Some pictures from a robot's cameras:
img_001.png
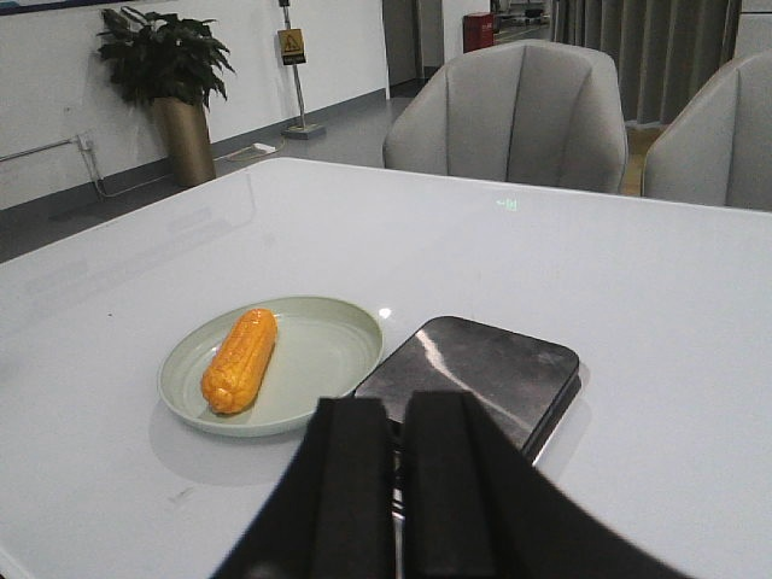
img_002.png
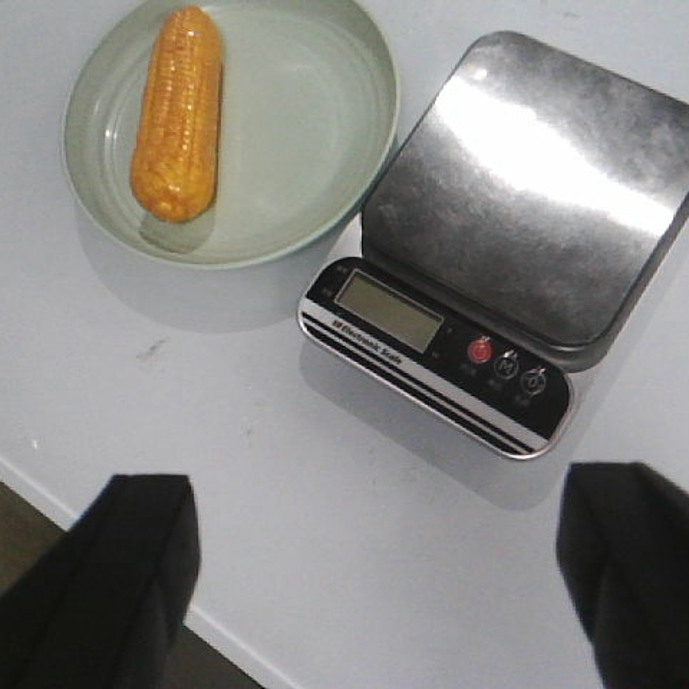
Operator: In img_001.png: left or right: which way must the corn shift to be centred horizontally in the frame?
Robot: right
